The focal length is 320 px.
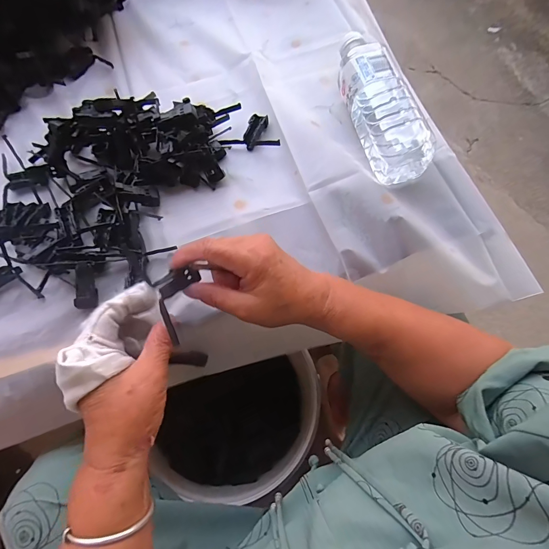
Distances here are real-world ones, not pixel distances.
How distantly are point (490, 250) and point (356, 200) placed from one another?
0.15 metres

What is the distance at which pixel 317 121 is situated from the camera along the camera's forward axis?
1.338ft

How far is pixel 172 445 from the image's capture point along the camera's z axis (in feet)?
1.72

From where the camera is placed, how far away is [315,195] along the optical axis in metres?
0.37

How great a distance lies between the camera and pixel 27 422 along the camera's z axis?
32.0 cm

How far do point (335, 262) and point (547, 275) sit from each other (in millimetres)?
868

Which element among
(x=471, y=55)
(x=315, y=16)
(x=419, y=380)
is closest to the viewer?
(x=419, y=380)

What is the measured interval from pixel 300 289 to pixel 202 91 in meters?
0.35

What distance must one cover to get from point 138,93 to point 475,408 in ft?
1.77

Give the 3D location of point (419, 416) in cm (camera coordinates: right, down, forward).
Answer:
(15.5, 15.2, 34.6)

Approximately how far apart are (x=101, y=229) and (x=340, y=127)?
31.0cm

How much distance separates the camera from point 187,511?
365 millimetres

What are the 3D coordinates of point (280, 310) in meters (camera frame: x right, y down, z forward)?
(0.005, 0.029, 0.263)

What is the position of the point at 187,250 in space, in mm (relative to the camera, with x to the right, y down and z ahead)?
(-67, -18, 250)

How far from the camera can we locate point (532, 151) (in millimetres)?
1046

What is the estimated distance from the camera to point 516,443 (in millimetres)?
190

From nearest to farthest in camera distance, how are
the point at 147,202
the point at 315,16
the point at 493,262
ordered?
the point at 493,262, the point at 147,202, the point at 315,16

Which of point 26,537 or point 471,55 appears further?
point 471,55

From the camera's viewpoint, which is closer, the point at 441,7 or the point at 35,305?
the point at 35,305

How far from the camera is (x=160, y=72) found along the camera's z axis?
0.47m

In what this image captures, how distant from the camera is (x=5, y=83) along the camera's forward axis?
1.426ft

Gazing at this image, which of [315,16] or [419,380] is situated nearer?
[419,380]

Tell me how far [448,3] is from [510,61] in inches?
15.04
